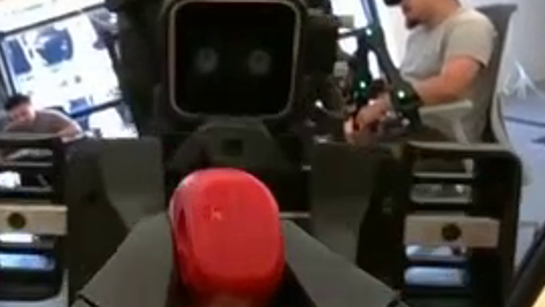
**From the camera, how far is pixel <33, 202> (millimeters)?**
About 212 mm

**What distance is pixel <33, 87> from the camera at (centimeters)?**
About 435.4 cm

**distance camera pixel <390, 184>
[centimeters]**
About 20.9 cm

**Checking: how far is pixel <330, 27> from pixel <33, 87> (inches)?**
About 176.3 in

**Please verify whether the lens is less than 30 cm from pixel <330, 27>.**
Yep

